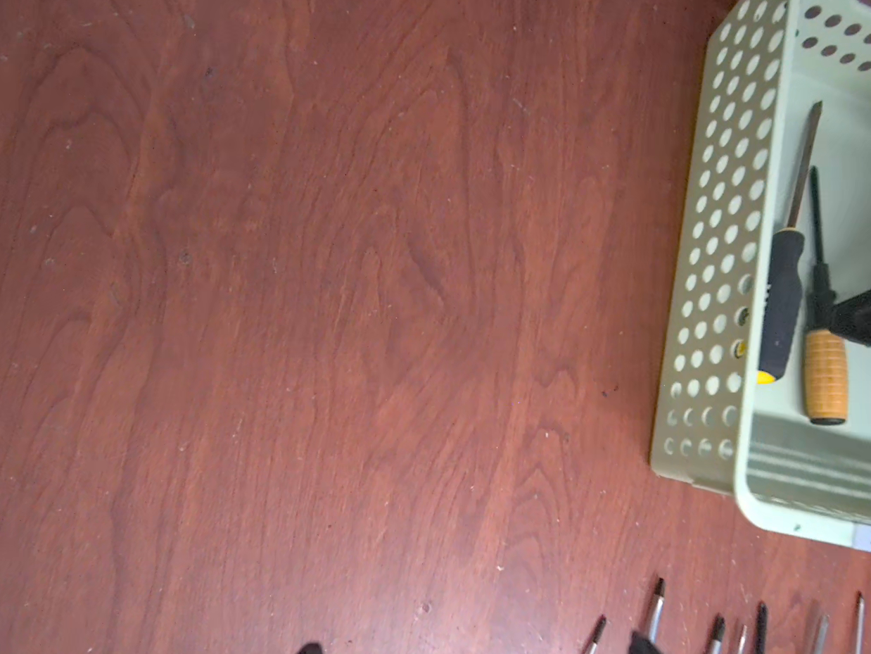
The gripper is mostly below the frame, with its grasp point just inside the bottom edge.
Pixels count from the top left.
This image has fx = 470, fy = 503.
Compute the distance along the gripper's forward axis from the finger tips to the bin seen at (714,246). I need it in cm. Leave out the unit.
20.5

In the wrist cam, what up/down offset separates the end effector's pointing axis from the bin seen at (714,246), in cm? Leave out the unit. Count down as positive.
-3.1

lateral offset of the bin seen at (714,246) from the gripper fingers, in cm? Leave out the unit. Use signs: + is right.
13.0

